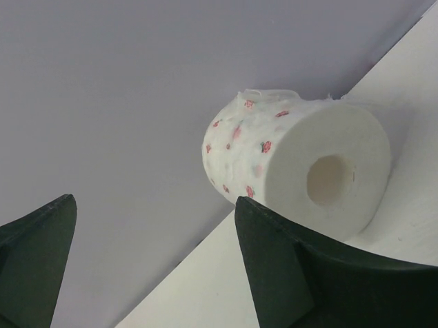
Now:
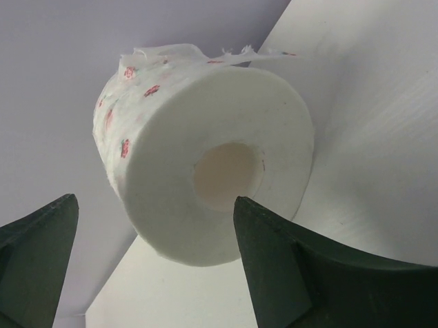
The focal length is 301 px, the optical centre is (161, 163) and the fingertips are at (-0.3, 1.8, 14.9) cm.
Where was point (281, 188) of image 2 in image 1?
[363, 196]
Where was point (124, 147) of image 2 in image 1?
[265, 146]
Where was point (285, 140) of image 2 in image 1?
[372, 159]
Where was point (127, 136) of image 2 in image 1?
[267, 139]
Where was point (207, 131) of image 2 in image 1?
[322, 145]
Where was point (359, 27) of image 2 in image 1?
[428, 91]
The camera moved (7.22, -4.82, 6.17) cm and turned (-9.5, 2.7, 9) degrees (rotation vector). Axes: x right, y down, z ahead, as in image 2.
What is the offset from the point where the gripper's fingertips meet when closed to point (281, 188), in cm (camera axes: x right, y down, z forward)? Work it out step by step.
Same point in image 1: (363, 196)
Lens distortion: small
Without the rotation = (363, 196) rotated by (9.5, -2.7, -9) degrees = (343, 116)
Shift in y = 116 - 188 = -72 px
Pixels from centre = 116 - 163 = -47 px
Depth = (focal length * move down - pixels from centre * move ahead) / shift = (301 * (-4.82) - (-47) * 6.17) / (-72) = (-1450.82 - (-289.99)) / (-72) = -1160.83 / (-72) = 16.1 cm
Right of the camera = (x - centre x) * depth / focal length = (281 - 161) * 16.1 / 301 = 6.4 cm
Down from the camera = (y - centre y) * depth / focal length = (188 - 163) * 16.1 / 301 = 1.3 cm
From the fingertips = (right, down, depth) - fingertips = (6.4, 1.3, 16.1) - (-0.3, 1.8, 14.9) = (6.7, -0.5, 1.2) cm
Between the fingers? no
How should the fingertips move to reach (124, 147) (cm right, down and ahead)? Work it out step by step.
Same point in image 1: (265, 146)
Lens distortion: small
Without the rotation = (265, 146) rotated by (9.5, -2.7, -9) degrees = (244, 80)
Shift in x = 244 - 124 = 120 px
Pixels from centre = 244 - 161 = 83 px
Depth = (focal length * move right - pixels from centre * move ahead) / shift = (301 * 7.22 - 83 * 6.17) / 120 = (2173.22 - 512.11) / 120 = 1661.11 / 120 = 13.8 cm
Right of the camera = (x - centre x) * depth / focal length = (124 - 161) * 13.8 / 301 = -1.7 cm
Down from the camera = (y - centre y) * depth / focal length = (147 - 163) * 13.8 / 301 = -0.7 cm
From the fingertips = (right, down, depth) - fingertips = (-1.7, -0.7, 13.8) - (-0.3, 1.8, 14.9) = (-1.4, -2.5, -1.1) cm
Between the fingers? no
